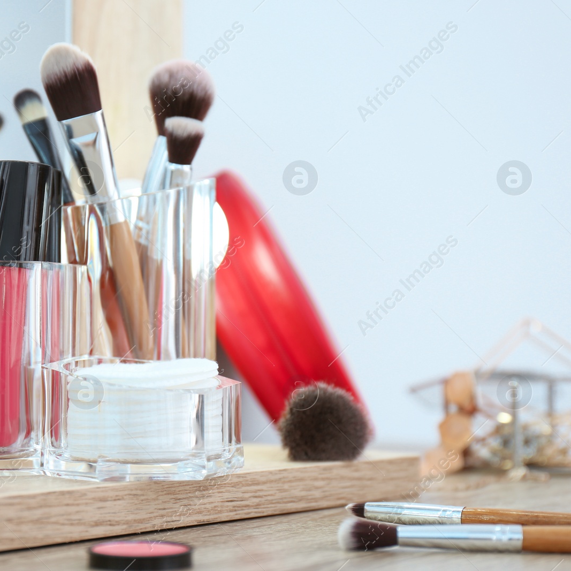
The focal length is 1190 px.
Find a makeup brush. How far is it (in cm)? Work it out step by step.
Position in the image: (96, 177)
Opposite edges: (58, 44), (150, 357)
Size in pixels = sqrt((150 - 58)**2 + (357 - 44)**2) = 326 px
Real size ~ 14.6 cm
Depth = focal length * real size / size in pixels = 1190 * 14.6 / 326 = 53.3 cm
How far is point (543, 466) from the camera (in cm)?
67.6
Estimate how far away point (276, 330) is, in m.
0.665
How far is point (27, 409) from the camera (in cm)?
48.4
